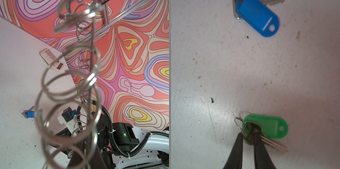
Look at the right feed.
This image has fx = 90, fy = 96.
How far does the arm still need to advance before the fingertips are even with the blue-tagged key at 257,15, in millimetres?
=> 48
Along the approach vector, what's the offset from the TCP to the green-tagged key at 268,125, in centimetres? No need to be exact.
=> 1
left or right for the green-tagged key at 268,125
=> right
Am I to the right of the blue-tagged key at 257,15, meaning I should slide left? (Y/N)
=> N
